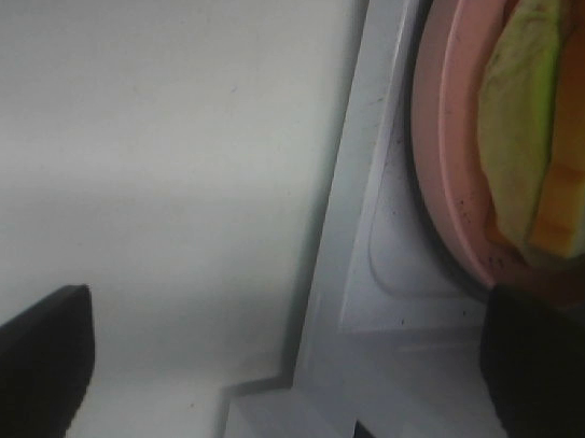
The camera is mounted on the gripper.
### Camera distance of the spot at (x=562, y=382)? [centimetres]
Approximately 9.4cm.

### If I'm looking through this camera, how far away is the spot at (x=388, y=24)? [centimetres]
About 24.2cm from the camera.

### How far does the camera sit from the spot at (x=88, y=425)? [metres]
Roughly 0.259m.

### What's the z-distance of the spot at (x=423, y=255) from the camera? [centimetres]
The depth is 28.7cm.

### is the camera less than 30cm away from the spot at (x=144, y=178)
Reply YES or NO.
YES

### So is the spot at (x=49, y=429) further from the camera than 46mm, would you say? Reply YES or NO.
YES

